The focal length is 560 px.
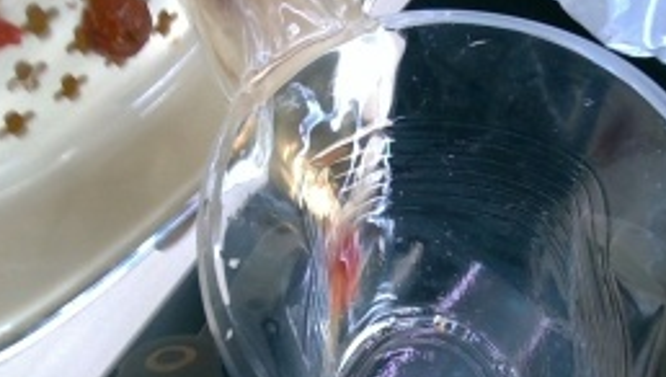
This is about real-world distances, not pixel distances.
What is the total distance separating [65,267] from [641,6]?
0.235m

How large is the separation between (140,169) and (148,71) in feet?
0.075

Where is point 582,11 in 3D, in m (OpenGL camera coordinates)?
(0.120, 0.085, -0.261)

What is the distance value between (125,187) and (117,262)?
0.056 ft

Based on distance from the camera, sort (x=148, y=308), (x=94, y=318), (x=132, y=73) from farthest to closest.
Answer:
1. (x=148, y=308)
2. (x=94, y=318)
3. (x=132, y=73)

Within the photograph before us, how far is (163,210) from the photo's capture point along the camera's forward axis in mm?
133

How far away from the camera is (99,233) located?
12.6 centimetres

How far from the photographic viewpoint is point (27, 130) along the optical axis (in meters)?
0.120

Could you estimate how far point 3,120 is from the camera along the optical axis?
4.48 inches

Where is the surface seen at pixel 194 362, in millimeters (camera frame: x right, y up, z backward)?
(-17, -22, -72)

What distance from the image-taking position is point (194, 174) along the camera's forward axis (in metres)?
0.138

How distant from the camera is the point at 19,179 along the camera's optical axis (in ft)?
0.401

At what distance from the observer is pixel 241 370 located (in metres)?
0.075

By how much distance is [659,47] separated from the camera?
247 millimetres

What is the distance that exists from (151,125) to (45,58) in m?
0.029

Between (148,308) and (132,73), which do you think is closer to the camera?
(132,73)

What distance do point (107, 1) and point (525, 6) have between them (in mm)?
1696

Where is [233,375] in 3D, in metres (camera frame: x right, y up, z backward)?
(-0.013, -0.025, -0.074)

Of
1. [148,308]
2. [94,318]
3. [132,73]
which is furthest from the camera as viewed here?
[148,308]

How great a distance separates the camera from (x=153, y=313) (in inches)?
21.35

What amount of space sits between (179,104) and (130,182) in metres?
0.022
